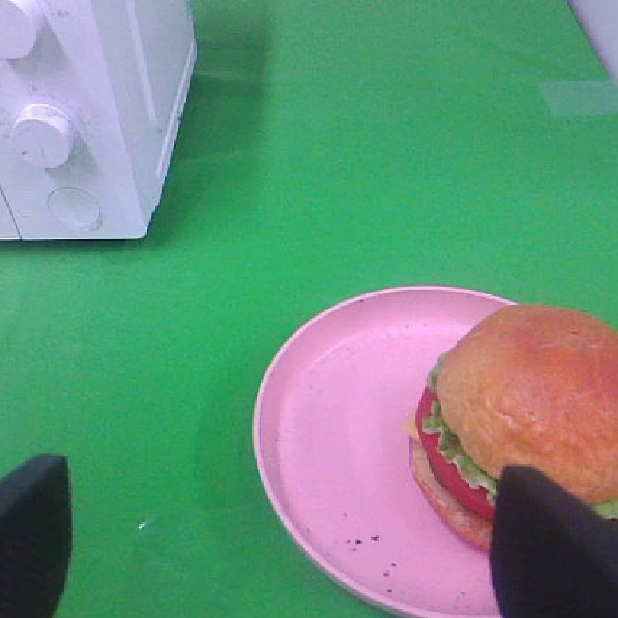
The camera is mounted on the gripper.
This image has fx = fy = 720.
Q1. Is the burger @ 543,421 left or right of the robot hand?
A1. Right.

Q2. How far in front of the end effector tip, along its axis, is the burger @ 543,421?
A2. 16.9 centimeters.

